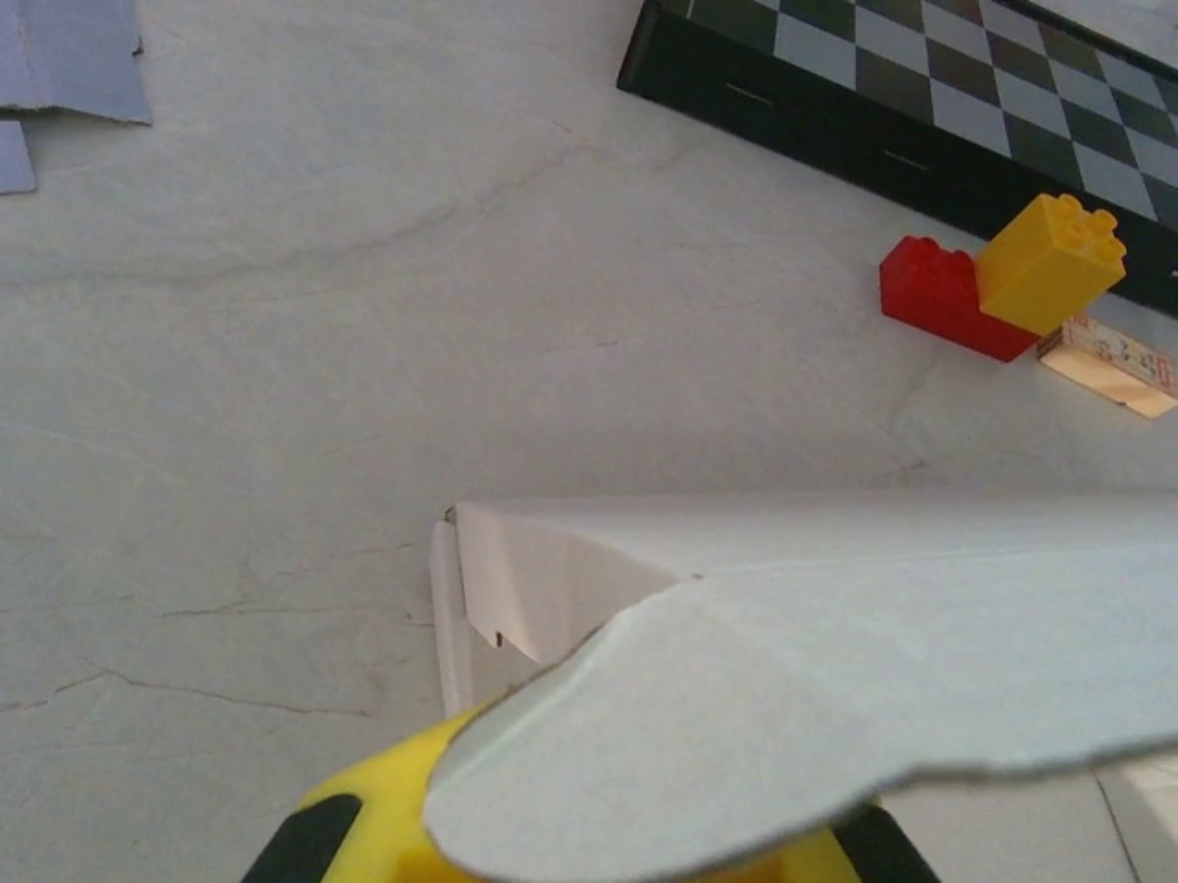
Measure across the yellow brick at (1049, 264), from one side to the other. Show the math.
True span: about 4.3 cm
Edges: (1011, 224), (1087, 304)
Span in pixels = sqrt((1087 - 1011)^2 + (304 - 224)^2) = 110 px
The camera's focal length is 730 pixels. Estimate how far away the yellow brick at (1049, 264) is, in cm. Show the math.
Distance = focal length * true span / span in pixels = 730 * 4.3 / 110 = 28.5 cm
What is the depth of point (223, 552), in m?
0.184
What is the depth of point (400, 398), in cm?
22.1
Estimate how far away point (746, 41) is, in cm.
30.9
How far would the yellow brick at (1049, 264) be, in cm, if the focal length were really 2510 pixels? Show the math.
Distance = focal length * true span / span in pixels = 2510 * 4.3 / 110 = 98.1 cm
